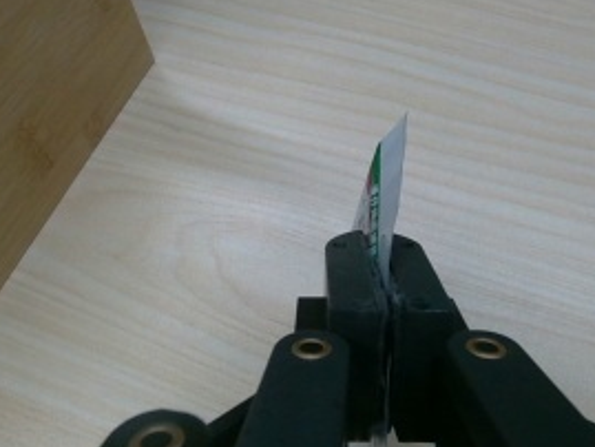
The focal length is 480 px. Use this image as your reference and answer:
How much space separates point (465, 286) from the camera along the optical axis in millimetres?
161

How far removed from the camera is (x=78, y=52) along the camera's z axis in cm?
17.5

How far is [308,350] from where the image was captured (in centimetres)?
7.4

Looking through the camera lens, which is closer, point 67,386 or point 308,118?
point 67,386

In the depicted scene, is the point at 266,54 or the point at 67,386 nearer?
the point at 67,386

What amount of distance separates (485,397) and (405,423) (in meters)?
0.023

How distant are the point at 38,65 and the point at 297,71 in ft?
0.329

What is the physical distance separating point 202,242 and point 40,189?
6.0cm

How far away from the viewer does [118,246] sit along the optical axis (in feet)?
0.578

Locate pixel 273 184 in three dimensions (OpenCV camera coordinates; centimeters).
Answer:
(-0.9, -1.5, 18.6)

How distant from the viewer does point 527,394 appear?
59 millimetres

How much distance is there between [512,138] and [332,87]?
0.078 meters

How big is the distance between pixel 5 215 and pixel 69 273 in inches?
1.07

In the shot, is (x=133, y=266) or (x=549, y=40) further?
(x=549, y=40)

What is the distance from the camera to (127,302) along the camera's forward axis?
166mm

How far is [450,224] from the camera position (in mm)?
173

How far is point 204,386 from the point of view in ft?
0.494

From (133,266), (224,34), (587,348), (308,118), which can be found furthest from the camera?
(224,34)

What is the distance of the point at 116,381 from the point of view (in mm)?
153

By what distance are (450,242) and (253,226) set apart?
0.072m

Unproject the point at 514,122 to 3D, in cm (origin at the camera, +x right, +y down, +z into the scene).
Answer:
(9.0, -4.2, 19.5)

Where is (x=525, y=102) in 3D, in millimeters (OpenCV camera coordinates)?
(97, -51, 200)

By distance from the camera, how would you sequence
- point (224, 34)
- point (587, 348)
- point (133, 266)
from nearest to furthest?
point (587, 348), point (133, 266), point (224, 34)
